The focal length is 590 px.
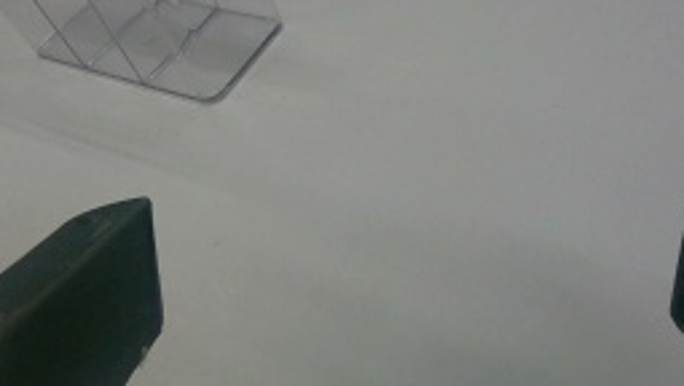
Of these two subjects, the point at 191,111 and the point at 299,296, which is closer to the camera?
the point at 299,296

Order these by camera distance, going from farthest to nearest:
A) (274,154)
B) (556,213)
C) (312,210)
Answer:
(274,154)
(312,210)
(556,213)

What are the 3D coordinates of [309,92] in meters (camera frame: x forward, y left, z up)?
(0.247, 0.013, 0.043)

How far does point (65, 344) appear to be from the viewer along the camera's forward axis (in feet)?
0.223

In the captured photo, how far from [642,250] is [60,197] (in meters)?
0.218

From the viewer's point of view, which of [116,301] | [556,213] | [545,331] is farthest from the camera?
[556,213]

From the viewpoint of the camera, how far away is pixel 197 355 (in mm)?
185

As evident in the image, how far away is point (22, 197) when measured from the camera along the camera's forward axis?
247 mm

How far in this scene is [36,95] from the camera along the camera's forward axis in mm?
291

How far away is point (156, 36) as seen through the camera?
229 millimetres

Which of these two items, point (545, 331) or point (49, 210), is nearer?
point (545, 331)

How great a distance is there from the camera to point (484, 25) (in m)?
0.248

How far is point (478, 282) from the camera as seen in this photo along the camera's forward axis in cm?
17.8

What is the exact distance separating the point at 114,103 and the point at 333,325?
0.529 feet

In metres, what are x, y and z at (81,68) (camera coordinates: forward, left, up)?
(0.294, 0.130, 0.062)

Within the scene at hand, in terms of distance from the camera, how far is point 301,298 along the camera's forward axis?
0.188m

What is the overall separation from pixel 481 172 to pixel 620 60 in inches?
2.96

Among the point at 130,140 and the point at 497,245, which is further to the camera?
the point at 130,140

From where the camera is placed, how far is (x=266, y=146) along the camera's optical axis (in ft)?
0.765

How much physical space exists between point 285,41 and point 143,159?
8.4 centimetres

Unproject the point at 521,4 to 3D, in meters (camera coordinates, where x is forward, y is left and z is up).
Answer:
(0.251, -0.079, 0.083)

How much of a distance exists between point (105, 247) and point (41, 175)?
0.203 metres
